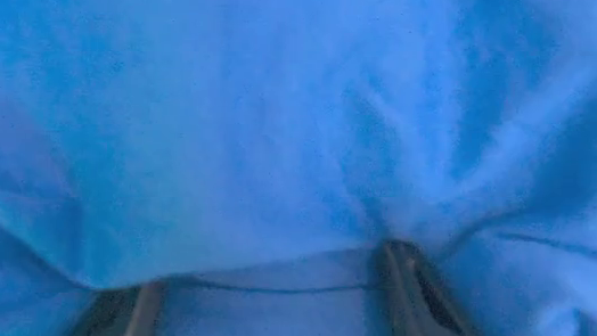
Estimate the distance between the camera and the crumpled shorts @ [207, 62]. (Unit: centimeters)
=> 9.1 cm or so.
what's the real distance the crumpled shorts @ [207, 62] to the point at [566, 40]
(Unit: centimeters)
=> About 6.0 cm.
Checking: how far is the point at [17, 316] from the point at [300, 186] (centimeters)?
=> That's roughly 5.3 cm.
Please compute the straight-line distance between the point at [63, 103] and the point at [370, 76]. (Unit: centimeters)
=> Just about 5.1 cm.
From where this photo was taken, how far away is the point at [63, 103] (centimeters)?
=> Roughly 8.8 cm from the viewpoint.
